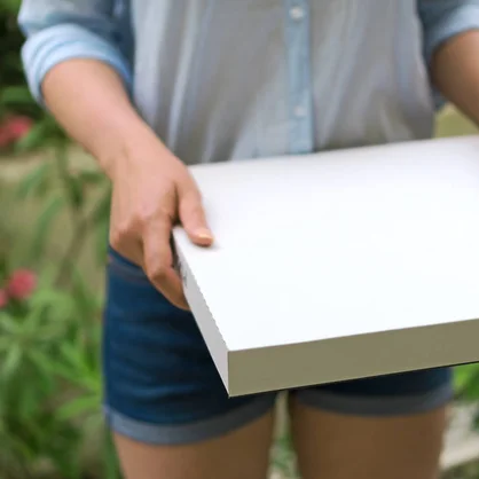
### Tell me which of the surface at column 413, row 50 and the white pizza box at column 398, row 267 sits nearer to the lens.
The white pizza box at column 398, row 267.

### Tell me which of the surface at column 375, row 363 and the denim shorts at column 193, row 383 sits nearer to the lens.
The surface at column 375, row 363.

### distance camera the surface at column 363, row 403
About 155.4 cm.

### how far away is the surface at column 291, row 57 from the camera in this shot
About 151.0 cm.

